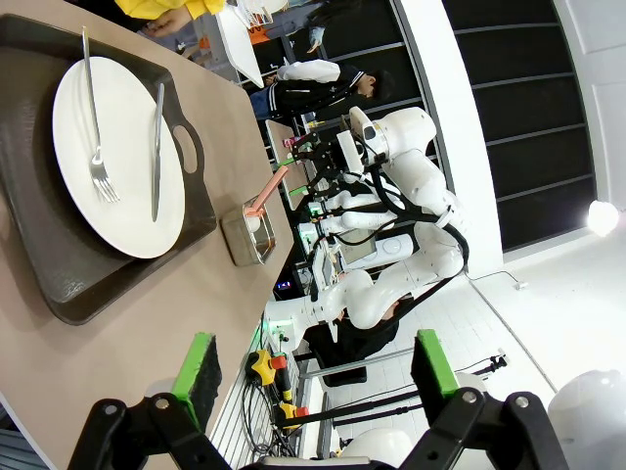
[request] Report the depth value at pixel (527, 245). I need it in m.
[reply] 4.600 m from the camera.
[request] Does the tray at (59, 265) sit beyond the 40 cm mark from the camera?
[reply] No.
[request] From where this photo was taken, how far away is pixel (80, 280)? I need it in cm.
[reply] Approximately 28.4 cm.
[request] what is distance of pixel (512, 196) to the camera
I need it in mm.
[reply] Close to 4436 mm.
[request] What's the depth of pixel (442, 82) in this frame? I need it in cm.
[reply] 409.7 cm from the camera.
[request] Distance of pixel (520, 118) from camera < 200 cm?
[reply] No.
